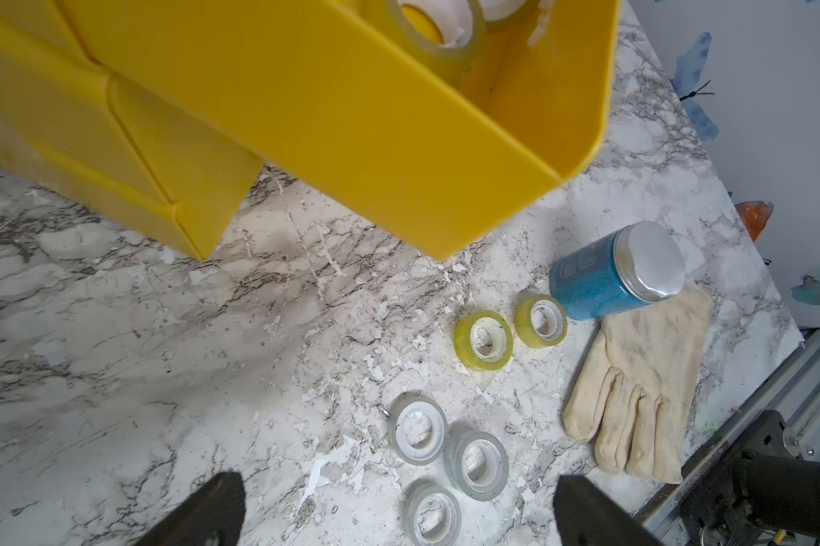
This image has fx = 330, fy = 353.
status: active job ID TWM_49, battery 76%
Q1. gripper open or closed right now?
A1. The gripper is open.

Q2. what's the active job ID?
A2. The active job ID is TWM_49.

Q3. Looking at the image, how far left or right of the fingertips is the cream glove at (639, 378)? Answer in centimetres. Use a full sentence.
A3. Laterally, the cream glove at (639, 378) lies away from the gripper tips by 24.2 centimetres to the right.

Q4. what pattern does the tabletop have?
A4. White marble with dark veins

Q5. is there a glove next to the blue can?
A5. Yes, a cream one

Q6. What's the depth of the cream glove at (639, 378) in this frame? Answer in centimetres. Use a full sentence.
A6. The cream glove at (639, 378) lies at roughly 33.2 centimetres from the camera.

